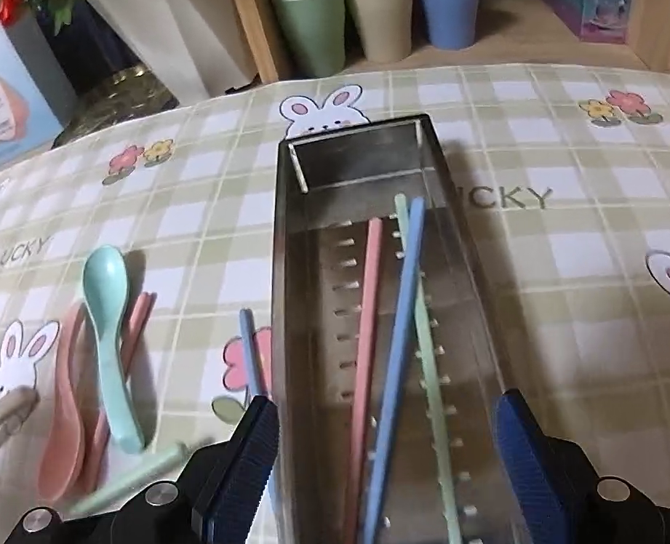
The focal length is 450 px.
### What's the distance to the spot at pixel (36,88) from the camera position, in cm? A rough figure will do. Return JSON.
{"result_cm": 50}

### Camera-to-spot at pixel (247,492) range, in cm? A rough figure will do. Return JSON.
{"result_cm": 9}

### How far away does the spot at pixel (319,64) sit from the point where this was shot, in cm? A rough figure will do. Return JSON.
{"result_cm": 44}

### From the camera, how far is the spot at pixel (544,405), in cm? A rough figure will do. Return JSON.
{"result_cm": 18}

